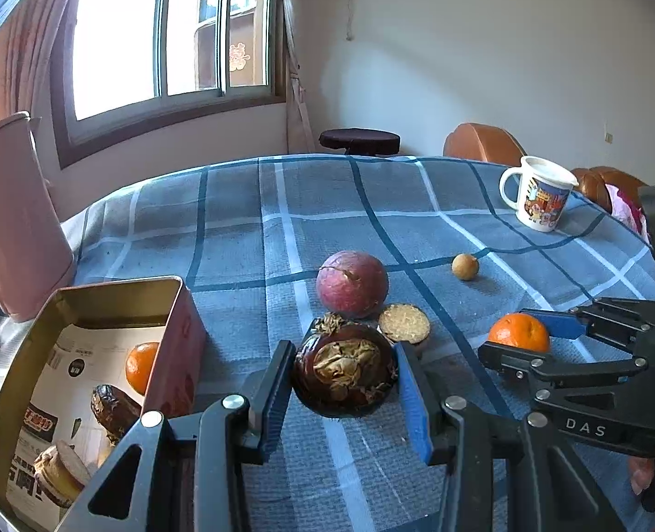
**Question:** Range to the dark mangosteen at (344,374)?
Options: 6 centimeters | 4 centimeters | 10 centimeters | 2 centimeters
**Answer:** 10 centimeters

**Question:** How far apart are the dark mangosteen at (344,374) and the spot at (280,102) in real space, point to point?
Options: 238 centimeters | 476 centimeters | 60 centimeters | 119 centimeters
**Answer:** 238 centimeters

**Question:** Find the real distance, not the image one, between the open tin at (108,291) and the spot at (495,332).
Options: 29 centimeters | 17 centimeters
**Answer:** 29 centimeters

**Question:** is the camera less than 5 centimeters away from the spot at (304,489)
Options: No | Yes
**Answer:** No

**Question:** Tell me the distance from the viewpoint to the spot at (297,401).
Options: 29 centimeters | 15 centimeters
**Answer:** 15 centimeters

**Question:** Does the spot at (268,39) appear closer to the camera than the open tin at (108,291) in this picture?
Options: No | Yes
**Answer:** No

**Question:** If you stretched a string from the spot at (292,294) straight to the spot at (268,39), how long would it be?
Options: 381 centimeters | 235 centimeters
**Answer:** 235 centimeters

